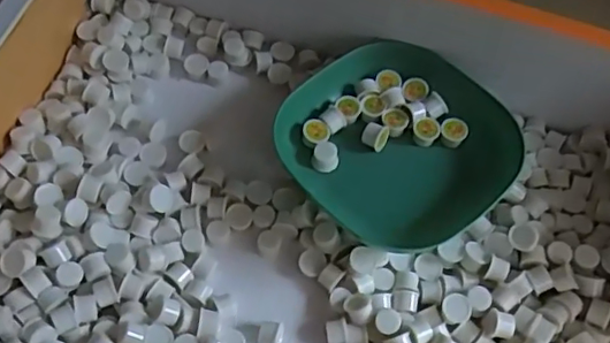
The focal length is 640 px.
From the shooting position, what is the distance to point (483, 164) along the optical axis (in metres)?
0.41

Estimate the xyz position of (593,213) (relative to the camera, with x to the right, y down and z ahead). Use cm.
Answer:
(19.1, 2.8, 42.8)

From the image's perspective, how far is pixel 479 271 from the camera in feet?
1.31

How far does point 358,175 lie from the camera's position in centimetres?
41.3

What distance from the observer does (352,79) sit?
1.444ft

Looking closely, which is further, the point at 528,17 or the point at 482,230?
the point at 528,17

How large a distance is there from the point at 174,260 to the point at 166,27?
18.3 centimetres

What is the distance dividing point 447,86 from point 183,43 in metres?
0.19

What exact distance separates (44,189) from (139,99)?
0.307ft

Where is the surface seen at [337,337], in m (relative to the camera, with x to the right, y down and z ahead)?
(0.019, 0.098, 0.379)

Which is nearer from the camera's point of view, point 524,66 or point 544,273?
point 544,273

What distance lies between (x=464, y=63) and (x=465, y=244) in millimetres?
139

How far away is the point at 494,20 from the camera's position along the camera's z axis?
0.46 meters

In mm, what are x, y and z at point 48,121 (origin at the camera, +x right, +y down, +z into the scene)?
(-168, -33, 419)

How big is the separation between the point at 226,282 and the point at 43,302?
105 millimetres

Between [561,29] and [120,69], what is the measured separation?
0.31 m

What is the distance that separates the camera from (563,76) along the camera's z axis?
17.67 inches

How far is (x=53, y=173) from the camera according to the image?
39.8 cm

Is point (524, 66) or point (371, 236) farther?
point (524, 66)

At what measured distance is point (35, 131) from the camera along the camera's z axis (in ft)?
1.36

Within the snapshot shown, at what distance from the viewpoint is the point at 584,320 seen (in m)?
0.39
